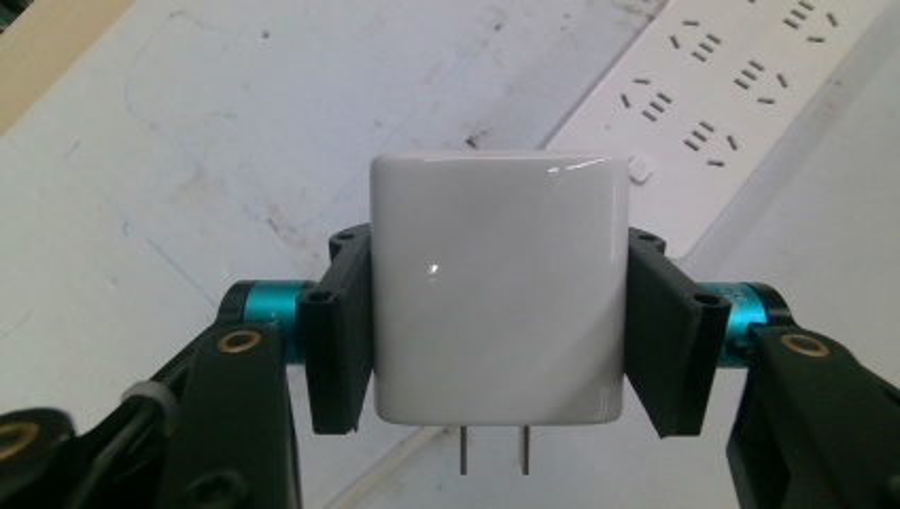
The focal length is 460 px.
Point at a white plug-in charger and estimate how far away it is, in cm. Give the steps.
Location: (502, 225)
Endpoints: (499, 153), (499, 423)
Size in the image = 423 - 153 = 270 px
Real size ≈ 5.2 cm
Distance = focal length * real size / size in the image = 460 * 5.2 / 270 = 8.9 cm
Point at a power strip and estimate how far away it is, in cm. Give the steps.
Location: (707, 90)
Endpoints: (650, 25), (784, 133)
Size in the image = sqrt((784 - 650)^2 + (133 - 25)^2) = 172 px
Real size ≈ 8.6 cm
Distance = focal length * real size / size in the image = 460 * 8.6 / 172 = 23.0 cm
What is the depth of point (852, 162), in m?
0.243
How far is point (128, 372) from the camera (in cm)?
26.2
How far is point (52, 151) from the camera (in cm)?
29.7
